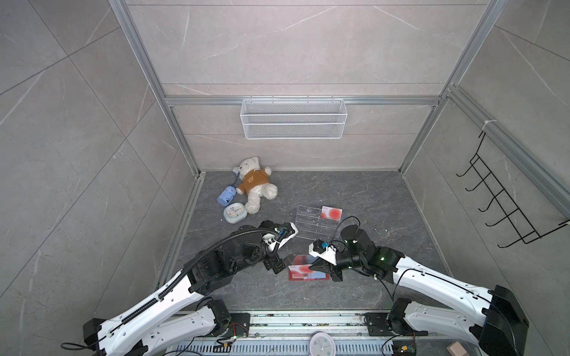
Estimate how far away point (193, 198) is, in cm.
114.6
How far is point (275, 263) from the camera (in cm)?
55.9
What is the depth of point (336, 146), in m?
1.15
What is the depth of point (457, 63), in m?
0.83
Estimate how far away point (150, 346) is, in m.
0.48
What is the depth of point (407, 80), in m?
0.89
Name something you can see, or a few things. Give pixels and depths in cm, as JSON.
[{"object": "pink white credit card", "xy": [327, 212], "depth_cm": 94.1}, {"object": "white wire mesh basket", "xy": [275, 121], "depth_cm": 90.2}, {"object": "white teddy bear orange shirt", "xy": [254, 184], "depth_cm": 106.1}, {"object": "black wire hook rack", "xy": [488, 176], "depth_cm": 73.9}, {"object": "white round clock", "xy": [321, 343], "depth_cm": 69.8}, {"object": "pink block", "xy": [456, 349], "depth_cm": 69.0}]
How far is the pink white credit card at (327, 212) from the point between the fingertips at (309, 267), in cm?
28.7
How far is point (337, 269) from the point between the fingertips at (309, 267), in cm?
10.4
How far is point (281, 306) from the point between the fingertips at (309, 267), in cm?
20.6
